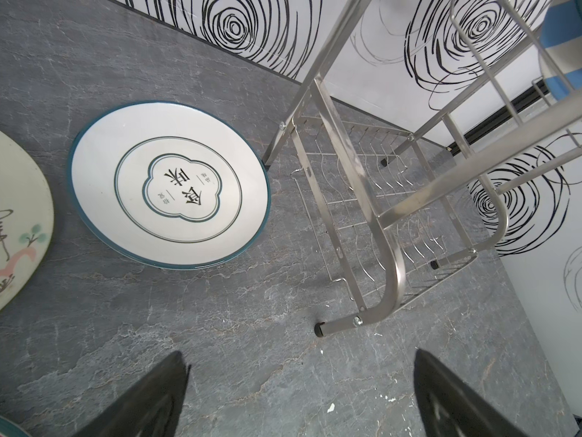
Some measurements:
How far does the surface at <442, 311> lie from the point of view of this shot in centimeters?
about 44 cm
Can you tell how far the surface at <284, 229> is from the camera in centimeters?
about 34 cm
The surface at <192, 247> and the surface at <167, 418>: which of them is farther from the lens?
the surface at <192, 247>
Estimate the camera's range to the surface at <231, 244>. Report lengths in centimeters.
about 28 cm
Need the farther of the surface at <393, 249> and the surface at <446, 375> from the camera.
the surface at <393, 249>
